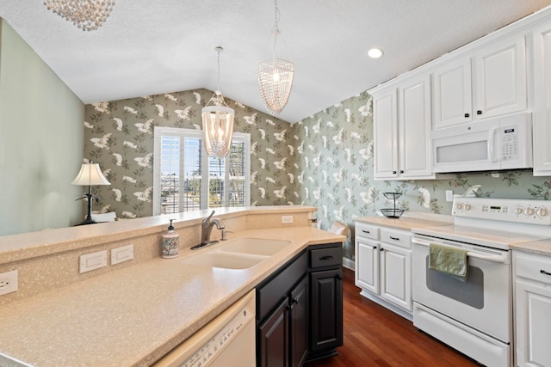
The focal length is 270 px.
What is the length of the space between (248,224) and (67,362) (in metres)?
1.87

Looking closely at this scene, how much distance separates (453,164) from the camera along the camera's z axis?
7.91ft

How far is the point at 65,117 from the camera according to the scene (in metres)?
3.61

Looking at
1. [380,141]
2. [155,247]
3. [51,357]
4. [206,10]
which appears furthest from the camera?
[380,141]

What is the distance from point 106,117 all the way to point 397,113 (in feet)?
14.7

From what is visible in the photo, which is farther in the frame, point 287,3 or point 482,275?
point 287,3

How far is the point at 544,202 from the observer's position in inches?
75.4

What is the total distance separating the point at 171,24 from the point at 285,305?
112 inches

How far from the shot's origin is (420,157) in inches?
108

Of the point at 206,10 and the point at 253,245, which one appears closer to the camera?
the point at 253,245

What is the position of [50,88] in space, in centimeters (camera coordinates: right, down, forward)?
(-258, -109, 313)

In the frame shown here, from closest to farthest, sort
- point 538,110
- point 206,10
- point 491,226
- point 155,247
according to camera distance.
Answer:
point 155,247
point 538,110
point 491,226
point 206,10

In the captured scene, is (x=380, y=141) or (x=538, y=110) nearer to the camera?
(x=538, y=110)

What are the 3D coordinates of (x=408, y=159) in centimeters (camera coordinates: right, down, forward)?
(140, -25, 288)

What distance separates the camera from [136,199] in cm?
474

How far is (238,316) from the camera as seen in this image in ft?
3.27

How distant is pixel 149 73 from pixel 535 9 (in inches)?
166

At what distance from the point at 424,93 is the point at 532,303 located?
193cm

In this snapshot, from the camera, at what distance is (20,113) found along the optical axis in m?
2.51

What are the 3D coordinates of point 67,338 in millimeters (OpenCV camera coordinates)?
(-510, 380, 670)

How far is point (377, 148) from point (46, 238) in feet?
10.3

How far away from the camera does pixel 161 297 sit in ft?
3.05

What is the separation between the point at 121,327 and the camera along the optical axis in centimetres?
72
